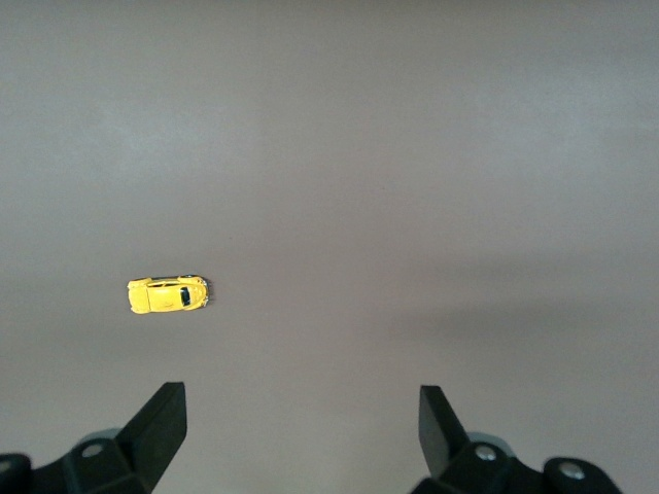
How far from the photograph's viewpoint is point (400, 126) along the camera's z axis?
510 mm

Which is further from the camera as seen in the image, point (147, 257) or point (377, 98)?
point (147, 257)

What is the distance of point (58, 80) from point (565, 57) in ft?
2.109

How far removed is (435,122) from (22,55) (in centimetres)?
53.0

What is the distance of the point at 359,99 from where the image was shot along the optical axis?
1.656 ft

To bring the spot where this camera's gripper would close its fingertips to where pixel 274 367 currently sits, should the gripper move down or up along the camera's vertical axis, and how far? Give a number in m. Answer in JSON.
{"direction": "down", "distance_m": 0.111}

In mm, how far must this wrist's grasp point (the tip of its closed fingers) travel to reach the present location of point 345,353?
412

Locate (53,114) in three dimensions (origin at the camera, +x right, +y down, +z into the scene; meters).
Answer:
(-0.362, -0.174, 0.511)

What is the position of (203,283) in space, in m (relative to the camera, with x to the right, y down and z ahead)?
(-0.175, 0.047, 0.540)

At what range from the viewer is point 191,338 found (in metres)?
0.565

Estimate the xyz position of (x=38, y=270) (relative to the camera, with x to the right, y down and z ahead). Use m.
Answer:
(-0.408, 0.030, 0.549)

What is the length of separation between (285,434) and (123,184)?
423 mm

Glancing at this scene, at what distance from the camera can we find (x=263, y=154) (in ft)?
1.701

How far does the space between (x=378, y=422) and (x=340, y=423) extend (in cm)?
5.6

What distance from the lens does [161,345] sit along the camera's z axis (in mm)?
567

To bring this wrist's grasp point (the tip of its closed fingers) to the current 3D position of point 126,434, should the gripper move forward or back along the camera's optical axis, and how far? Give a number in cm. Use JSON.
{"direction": "back", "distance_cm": 4.9}

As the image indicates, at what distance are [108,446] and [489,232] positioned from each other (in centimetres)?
51.0

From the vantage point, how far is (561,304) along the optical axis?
0.548 meters

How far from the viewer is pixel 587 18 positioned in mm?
485

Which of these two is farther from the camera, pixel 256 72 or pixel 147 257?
pixel 147 257

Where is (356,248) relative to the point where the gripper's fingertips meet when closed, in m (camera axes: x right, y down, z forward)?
(0.044, -0.060, 0.375)

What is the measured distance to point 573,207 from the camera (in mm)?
525

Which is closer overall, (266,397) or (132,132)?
(132,132)

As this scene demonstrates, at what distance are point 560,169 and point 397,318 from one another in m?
0.291

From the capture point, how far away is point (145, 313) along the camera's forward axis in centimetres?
55.9
